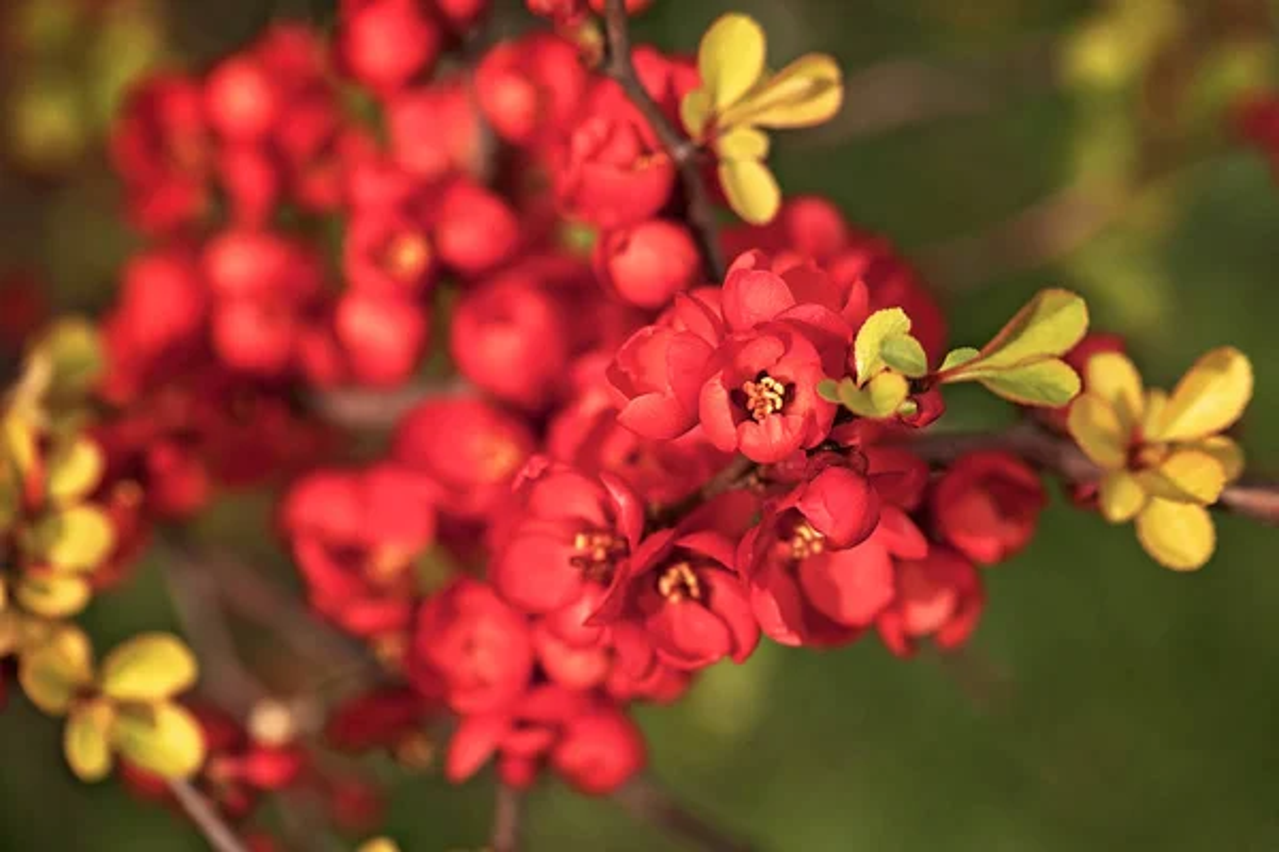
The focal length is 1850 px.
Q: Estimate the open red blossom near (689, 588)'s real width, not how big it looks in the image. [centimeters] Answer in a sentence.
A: Edge to edge, the open red blossom near (689, 588) spans 3.6 centimeters.
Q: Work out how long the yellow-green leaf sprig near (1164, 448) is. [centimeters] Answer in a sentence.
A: The span of the yellow-green leaf sprig near (1164, 448) along its longest direction is 4.2 centimeters.
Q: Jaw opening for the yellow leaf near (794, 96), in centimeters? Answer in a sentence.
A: A gripper closing on the yellow leaf near (794, 96) needs an opening of about 1.3 centimeters.
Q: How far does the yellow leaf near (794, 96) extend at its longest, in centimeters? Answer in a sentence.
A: Lengthwise, the yellow leaf near (794, 96) comes in at around 2.7 centimeters.
